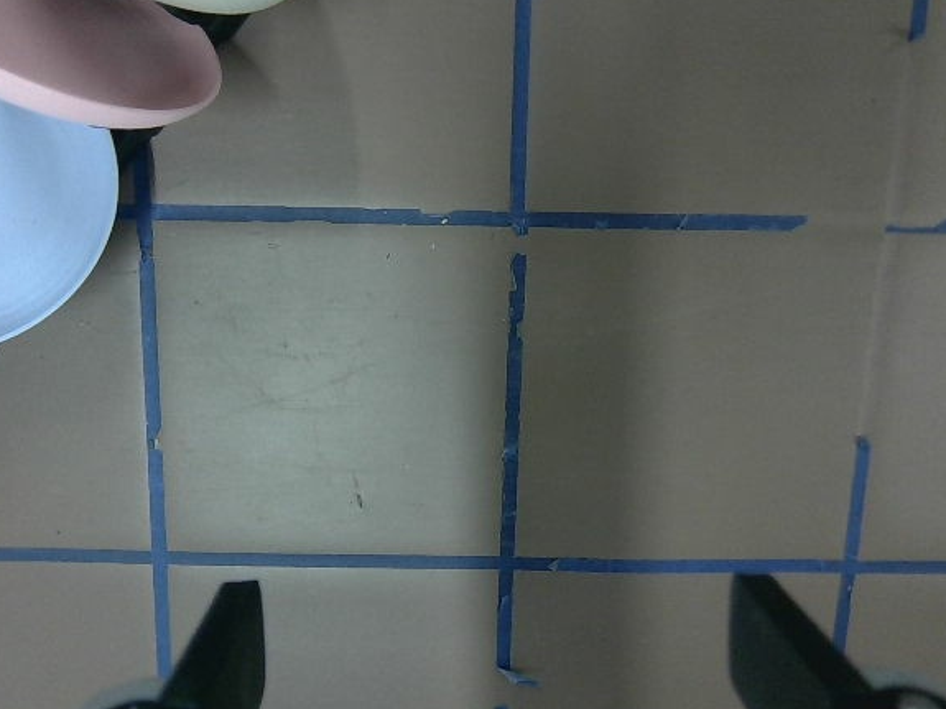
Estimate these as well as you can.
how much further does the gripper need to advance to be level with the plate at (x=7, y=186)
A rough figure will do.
32 cm
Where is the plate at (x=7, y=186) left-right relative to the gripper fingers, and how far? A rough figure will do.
left by 27 cm
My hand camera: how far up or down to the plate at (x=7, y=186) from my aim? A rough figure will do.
up by 10 cm
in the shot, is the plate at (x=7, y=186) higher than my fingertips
yes
